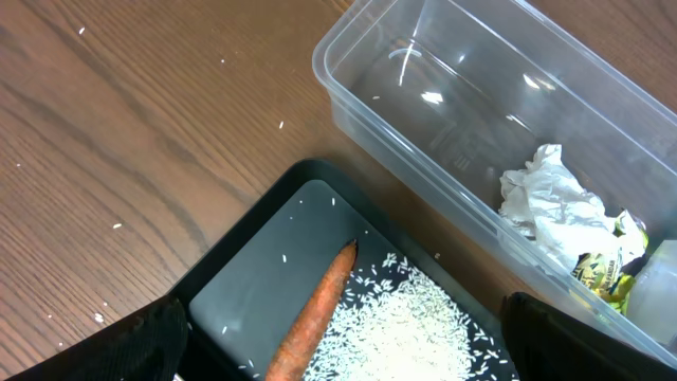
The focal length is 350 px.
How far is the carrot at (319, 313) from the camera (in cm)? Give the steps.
Actual size ≈ 2.2 cm
Endpoints: (304, 306), (329, 319)
Apparent size = √((329 - 304)² + (319 - 306)²) = 28 px
Depth = focal length · actual size / apparent size = 350 · 2.2 / 28 = 27.5 cm
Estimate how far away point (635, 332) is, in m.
0.202
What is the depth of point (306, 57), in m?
0.322
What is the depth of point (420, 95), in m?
0.319
